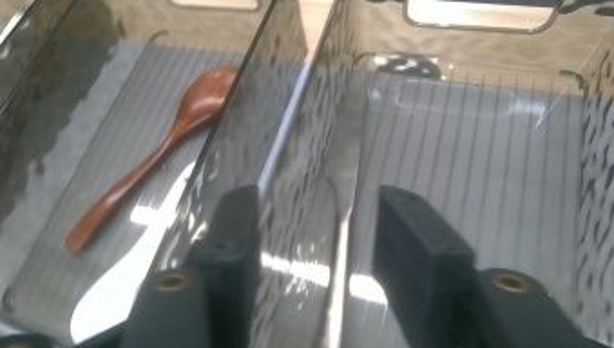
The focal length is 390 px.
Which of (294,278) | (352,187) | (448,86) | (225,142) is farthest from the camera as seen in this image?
(448,86)

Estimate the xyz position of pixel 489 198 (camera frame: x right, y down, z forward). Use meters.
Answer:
(0.108, 0.015, 0.240)

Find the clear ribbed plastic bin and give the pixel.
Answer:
(479, 8)

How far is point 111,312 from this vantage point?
0.220 metres

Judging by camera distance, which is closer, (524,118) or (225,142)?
(225,142)

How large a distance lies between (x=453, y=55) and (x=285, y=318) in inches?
8.17

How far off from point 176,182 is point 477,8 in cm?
22.5

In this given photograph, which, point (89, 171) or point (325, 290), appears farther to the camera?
point (89, 171)

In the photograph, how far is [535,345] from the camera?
0.054m

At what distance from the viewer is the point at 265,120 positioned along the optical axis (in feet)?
0.843

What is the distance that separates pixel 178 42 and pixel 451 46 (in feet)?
0.729

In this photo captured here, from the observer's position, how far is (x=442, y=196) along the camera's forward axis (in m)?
0.244

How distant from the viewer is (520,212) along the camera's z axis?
233mm

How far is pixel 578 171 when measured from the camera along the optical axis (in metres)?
0.240

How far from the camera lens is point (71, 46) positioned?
0.969ft

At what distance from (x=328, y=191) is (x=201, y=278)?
188 mm

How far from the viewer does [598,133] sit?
22.7cm

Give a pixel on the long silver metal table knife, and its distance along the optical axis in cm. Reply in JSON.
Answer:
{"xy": [343, 245], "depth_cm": 23.9}

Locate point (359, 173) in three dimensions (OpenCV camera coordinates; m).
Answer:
(0.034, 0.000, 0.258)
